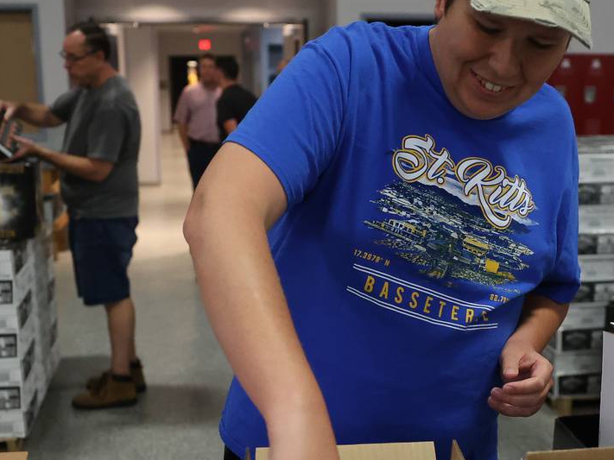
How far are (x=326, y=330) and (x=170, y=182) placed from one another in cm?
1168

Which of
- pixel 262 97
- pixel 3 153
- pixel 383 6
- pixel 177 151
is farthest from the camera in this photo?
pixel 177 151

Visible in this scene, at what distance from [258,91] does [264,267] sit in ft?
37.9

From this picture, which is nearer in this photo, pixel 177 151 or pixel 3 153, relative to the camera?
pixel 3 153

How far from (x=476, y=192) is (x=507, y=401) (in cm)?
33

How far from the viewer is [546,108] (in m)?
1.27

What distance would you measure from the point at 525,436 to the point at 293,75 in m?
2.94

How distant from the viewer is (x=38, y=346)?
3.96 m

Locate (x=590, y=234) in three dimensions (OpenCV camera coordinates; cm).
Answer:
(133, 2, 376)

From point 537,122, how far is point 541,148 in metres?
0.04

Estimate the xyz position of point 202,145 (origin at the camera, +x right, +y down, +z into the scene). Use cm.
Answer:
(-87, -71, 727)

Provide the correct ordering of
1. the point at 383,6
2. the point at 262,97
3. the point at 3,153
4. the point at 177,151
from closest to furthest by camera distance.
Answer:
1. the point at 262,97
2. the point at 3,153
3. the point at 383,6
4. the point at 177,151

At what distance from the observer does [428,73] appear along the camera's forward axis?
1209mm

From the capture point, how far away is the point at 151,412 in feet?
13.3

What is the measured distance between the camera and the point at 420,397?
4.08 ft

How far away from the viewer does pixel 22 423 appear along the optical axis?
3.57 meters

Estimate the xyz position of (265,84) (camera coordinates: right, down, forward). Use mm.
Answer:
(-503, -1856, 10887)

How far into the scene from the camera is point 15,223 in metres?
3.54

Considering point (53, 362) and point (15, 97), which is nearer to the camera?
point (53, 362)

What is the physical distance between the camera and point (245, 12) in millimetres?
8404

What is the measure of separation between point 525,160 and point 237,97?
5.65 meters

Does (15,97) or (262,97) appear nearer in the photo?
(262,97)

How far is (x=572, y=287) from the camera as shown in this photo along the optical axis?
1.40m
